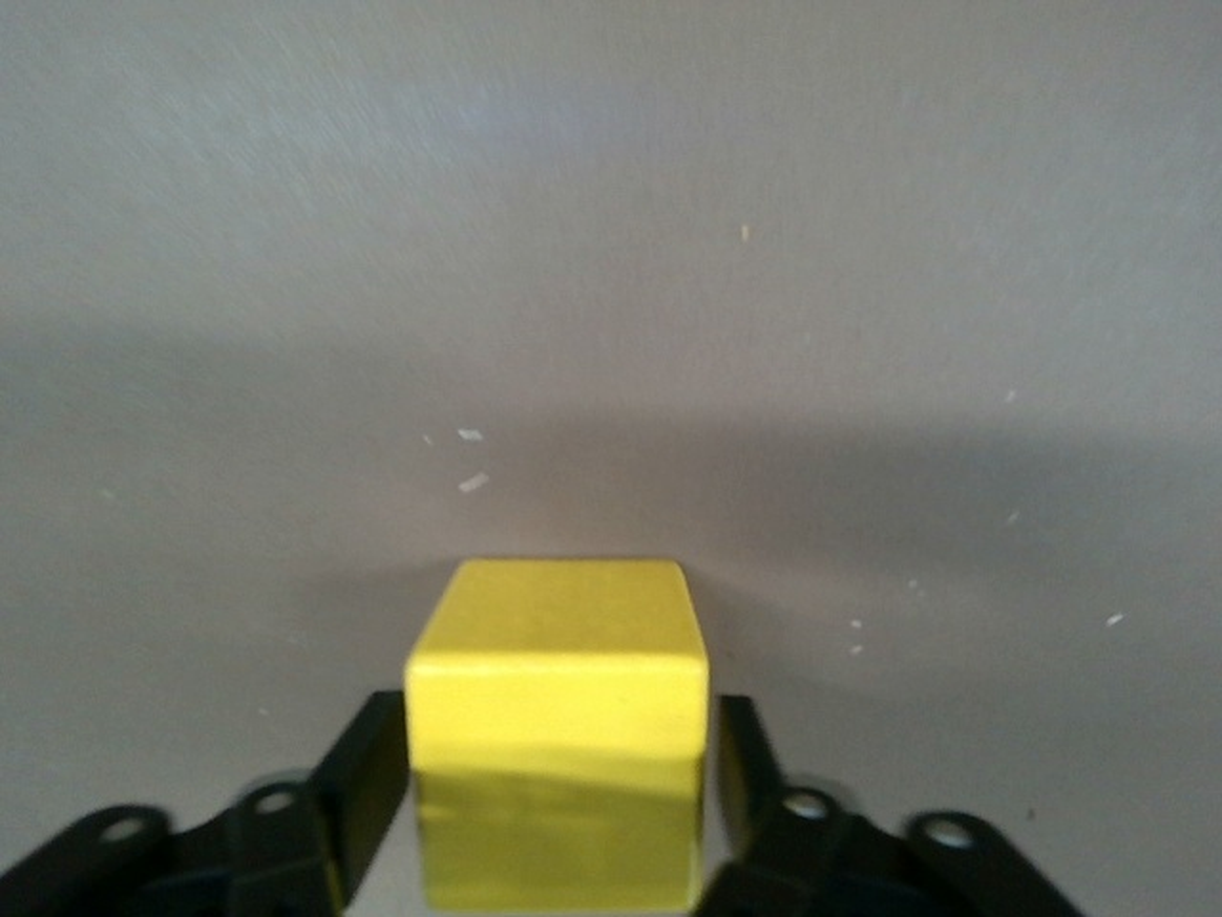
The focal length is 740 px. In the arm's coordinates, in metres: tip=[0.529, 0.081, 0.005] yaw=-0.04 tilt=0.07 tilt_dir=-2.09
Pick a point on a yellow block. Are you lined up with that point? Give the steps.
Yellow block: at (556, 747)
Going straight down, the gripper lands at: (567, 730)
Offset right in the picture ≈ 0.002 m
Offset up in the picture ≈ 0.020 m, ignoring height (the point only appears below the landing spot because of the viewpoint)
Picture right, in the arm's axes = (cos(yaw), sin(yaw)) = (cos(-0.04), sin(-0.04)) = (0.999, -0.040)
Picture up, in the arm's axes = (-sin(yaw), cos(yaw)) = (0.040, 0.999)
Move = offset right · picture right + offset up · picture up = 0.002 · (0.999, -0.040) + 0.020 · (0.040, 0.999) = (0.003, 0.020) m
Goal = tip + move = (0.529, 0.081) + (0.003, 0.020) = (0.532, 0.101) m
Length of the move = √(0.003² + 0.020²) = 0.02022 m
Lined up (within 0.02 m)? 0.02022 ≥ 0.02, so no
